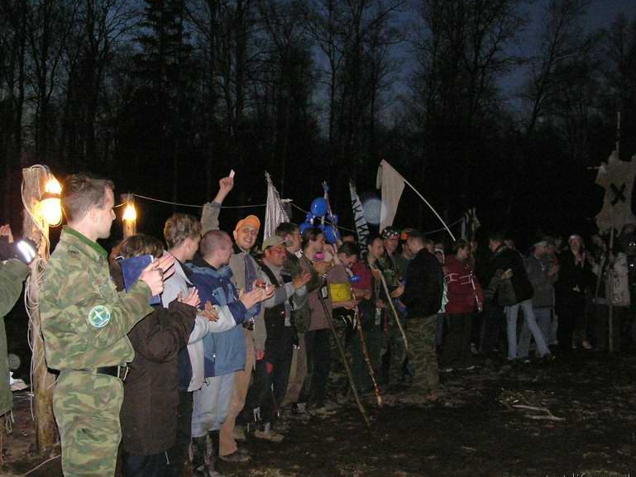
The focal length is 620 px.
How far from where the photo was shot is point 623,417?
275 inches

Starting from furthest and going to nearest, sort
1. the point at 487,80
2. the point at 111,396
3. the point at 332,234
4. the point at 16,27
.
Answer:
the point at 487,80, the point at 16,27, the point at 332,234, the point at 111,396

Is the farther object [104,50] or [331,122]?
[331,122]

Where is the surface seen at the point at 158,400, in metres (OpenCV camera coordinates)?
(-0.98, 1.00, 3.79)

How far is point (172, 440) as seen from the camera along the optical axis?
3.88m

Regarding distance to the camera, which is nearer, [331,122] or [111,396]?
[111,396]

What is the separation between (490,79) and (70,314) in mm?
26670

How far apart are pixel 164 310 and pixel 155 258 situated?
0.34m

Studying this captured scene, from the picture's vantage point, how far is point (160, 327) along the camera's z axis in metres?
3.73

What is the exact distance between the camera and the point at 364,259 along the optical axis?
27.8ft

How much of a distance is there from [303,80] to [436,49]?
239 inches

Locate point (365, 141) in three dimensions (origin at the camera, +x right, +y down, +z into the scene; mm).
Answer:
(2333, -4705, 30024)

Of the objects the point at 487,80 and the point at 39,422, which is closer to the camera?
the point at 39,422

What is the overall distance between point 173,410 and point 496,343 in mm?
8727

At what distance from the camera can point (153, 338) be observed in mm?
3653

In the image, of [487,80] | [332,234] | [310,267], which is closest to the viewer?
[310,267]

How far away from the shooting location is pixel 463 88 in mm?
27395

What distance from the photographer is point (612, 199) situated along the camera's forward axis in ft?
37.3

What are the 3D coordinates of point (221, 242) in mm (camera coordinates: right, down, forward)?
(-768, 33, 4894)

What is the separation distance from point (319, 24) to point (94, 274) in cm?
2529

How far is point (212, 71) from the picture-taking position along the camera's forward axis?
23371 millimetres

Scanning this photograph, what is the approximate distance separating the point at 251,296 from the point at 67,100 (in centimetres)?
2235

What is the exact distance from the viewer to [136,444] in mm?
3730
